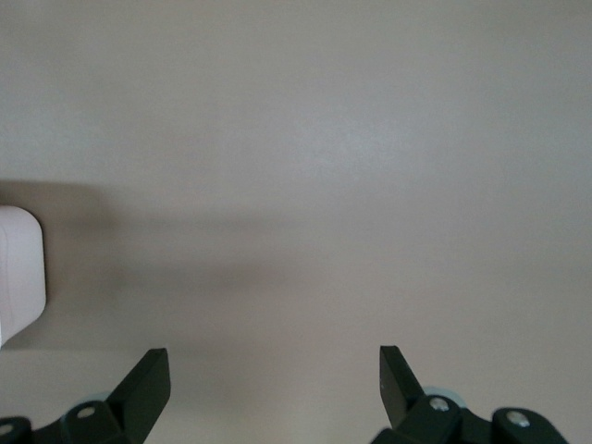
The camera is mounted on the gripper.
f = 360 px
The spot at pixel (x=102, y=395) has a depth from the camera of 61cm.
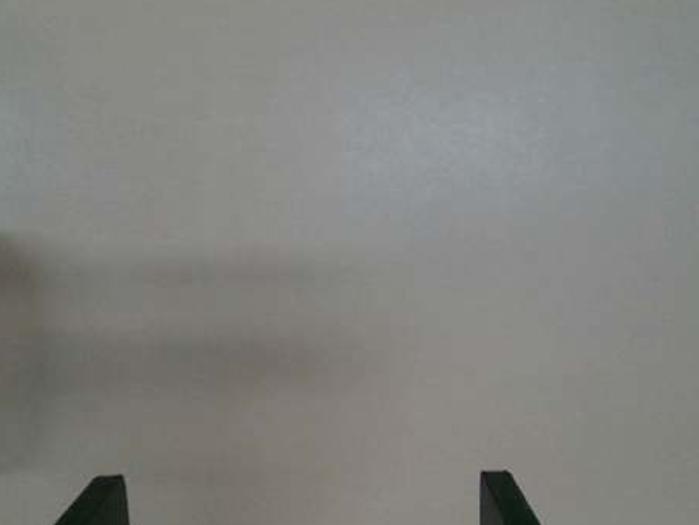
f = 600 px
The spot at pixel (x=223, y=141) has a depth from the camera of 59cm.
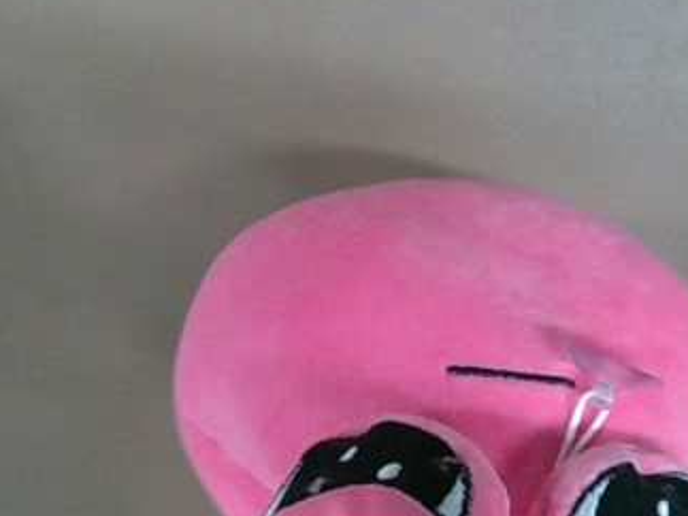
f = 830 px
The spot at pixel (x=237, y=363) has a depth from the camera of 24cm.
